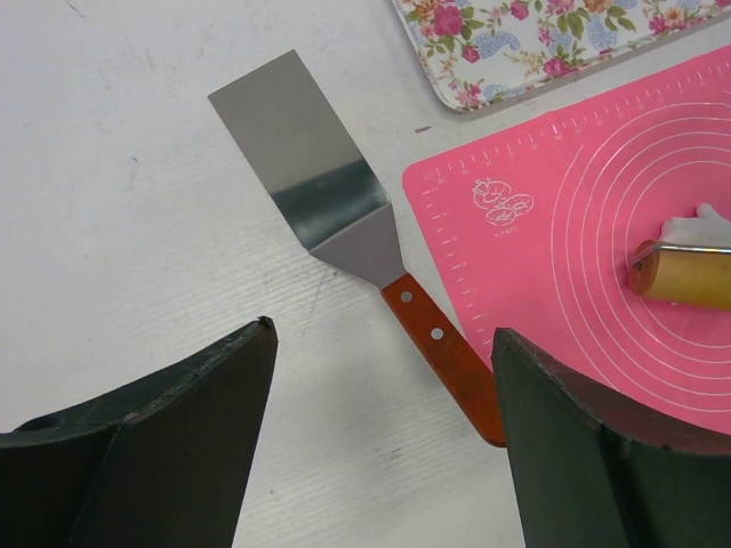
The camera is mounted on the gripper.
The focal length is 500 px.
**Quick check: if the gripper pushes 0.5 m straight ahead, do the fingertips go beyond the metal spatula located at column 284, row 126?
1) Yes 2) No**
1

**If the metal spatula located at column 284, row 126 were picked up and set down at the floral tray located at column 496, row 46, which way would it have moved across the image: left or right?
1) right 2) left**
1

